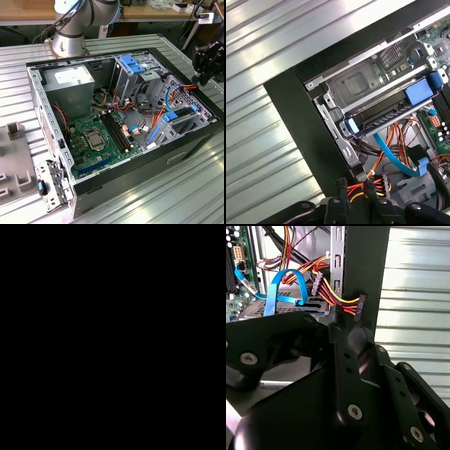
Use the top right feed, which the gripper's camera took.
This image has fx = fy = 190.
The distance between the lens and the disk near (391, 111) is 21 cm.
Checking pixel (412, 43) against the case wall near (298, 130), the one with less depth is the case wall near (298, 130).
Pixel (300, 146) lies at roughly 19 cm from the camera.
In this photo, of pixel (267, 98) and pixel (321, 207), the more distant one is pixel (267, 98).
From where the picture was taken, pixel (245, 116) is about 36 cm away.
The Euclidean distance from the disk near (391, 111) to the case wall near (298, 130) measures 11 cm.
